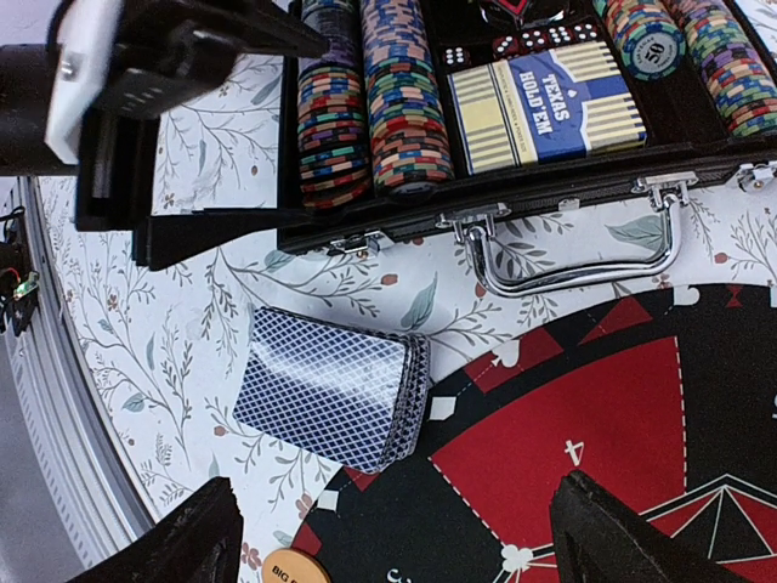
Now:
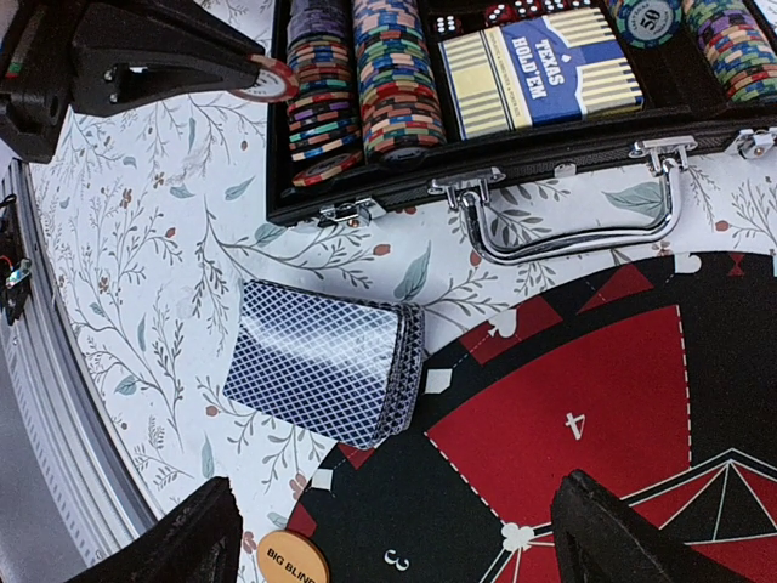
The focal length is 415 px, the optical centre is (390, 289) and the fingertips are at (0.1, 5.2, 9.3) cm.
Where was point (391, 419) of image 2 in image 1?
[397, 445]
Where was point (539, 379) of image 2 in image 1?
[540, 408]
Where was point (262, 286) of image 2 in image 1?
[273, 313]
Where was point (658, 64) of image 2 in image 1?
[662, 98]
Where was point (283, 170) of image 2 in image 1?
[294, 198]
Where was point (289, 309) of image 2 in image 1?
[299, 336]
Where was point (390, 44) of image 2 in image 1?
[400, 77]
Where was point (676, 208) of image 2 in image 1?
[676, 242]
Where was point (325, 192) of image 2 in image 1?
[336, 224]
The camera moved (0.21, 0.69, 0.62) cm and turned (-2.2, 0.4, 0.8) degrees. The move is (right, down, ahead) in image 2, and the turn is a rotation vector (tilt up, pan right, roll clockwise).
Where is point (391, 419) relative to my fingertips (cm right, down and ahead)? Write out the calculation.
Same point in image 1: (397, 445)
Lens distortion: small
Without the rotation = (397, 445) rotated by (2.2, -0.4, -0.8) degrees = (396, 427)
Shift in y = 427 - 419 = 8 px, too small to triangulate
Depth: about 17.6 cm
Right of the camera: about 0.1 cm
Down from the camera: about 5.7 cm
Offset = (right, down, depth) - fingertips = (0.1, 5.7, 17.6) - (0.1, 5.2, 9.3) = (0.0, 0.5, 8.3) cm
Between the fingers? no
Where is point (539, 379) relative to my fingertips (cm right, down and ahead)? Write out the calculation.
Same point in image 1: (540, 408)
Lens distortion: too large to triangulate
Depth: about 17.7 cm
Right of the camera: about 6.8 cm
Down from the camera: about 4.1 cm
Offset = (right, down, depth) - fingertips = (6.8, 4.1, 17.7) - (0.1, 5.2, 9.3) = (6.7, -1.1, 8.4) cm
Between the fingers? no
